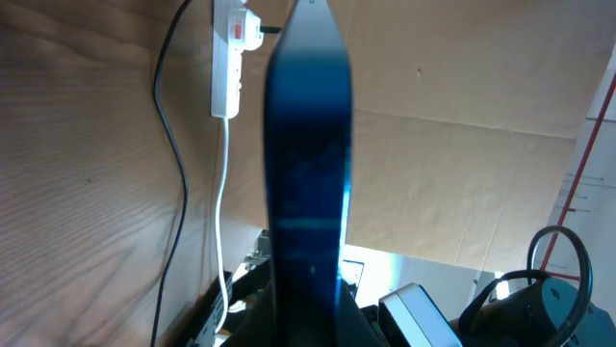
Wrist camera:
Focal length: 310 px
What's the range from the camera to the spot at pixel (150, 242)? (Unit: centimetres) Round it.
35 centimetres.
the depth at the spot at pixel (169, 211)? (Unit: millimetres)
388 millimetres.
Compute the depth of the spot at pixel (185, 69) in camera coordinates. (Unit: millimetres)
374 millimetres.
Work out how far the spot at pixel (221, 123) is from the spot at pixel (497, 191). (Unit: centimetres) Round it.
75 centimetres.
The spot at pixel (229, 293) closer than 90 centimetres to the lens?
Yep.
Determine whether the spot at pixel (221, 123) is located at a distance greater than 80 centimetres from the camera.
Nope.
